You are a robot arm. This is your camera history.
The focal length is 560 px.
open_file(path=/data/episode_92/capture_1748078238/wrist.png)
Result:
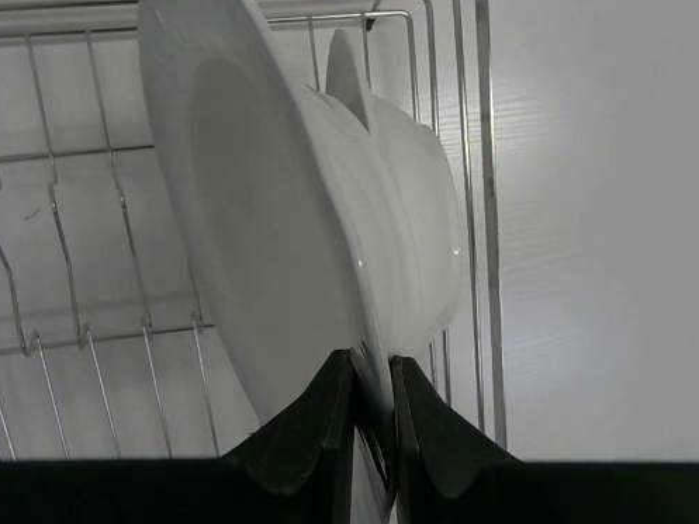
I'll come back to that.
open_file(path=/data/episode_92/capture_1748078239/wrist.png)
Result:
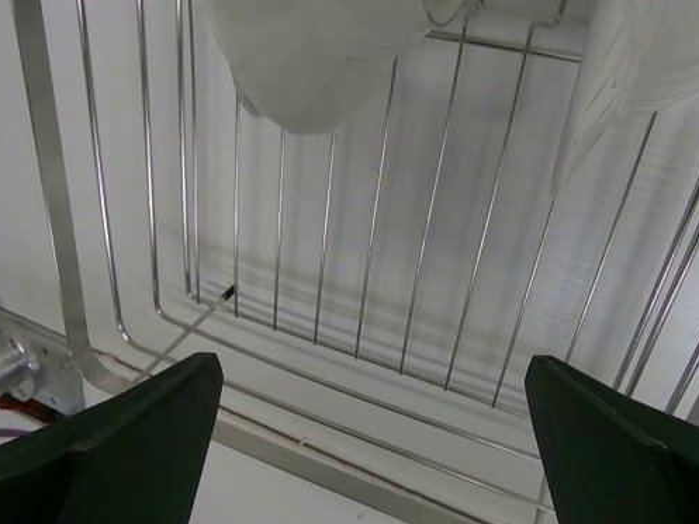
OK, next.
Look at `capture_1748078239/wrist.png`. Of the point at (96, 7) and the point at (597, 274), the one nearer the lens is the point at (597, 274).
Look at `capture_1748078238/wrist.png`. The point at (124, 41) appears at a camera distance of thirteen inches.
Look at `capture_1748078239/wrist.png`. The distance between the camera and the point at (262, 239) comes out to fifteen inches.
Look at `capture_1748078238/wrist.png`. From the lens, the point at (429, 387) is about five inches away.
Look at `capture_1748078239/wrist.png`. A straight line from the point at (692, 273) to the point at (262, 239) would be ten inches long.
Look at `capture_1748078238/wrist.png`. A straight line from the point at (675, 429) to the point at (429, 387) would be sixteen inches long.
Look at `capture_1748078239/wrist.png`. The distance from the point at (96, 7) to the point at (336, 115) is ten inches.
